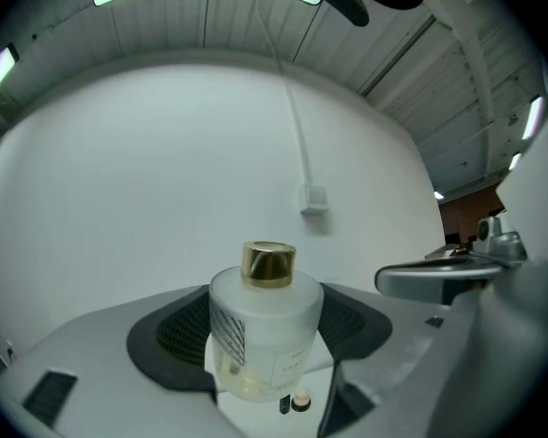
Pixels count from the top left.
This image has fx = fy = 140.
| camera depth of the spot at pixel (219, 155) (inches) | 16 |
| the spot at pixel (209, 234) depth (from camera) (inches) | 14 |
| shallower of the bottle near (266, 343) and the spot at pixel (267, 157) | bottle near (266, 343) |
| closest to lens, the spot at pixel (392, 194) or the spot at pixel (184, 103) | spot at pixel (184, 103) |
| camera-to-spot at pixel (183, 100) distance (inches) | 16 |
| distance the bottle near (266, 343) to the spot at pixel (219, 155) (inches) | 19 |
